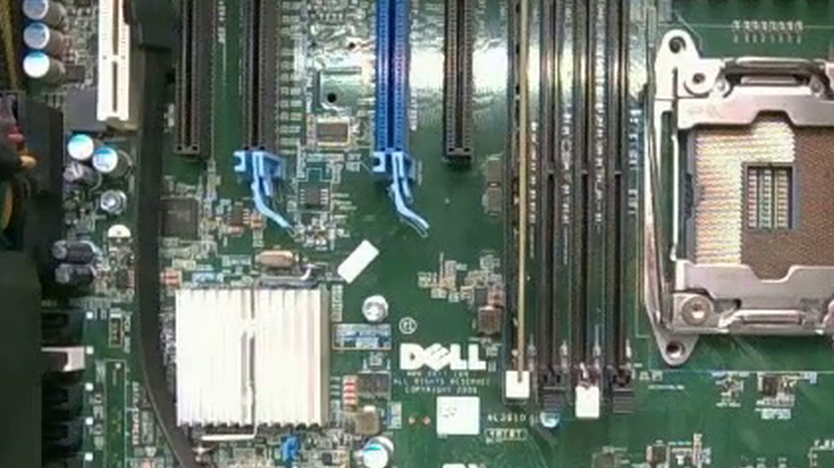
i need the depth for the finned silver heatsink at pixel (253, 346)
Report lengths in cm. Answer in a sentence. The finned silver heatsink at pixel (253, 346) appears at a camera distance of 23 cm.
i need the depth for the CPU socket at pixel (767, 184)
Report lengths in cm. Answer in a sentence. The CPU socket at pixel (767, 184) appears at a camera distance of 24 cm.
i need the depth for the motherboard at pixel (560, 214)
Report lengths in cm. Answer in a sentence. The motherboard at pixel (560, 214) appears at a camera distance of 24 cm.
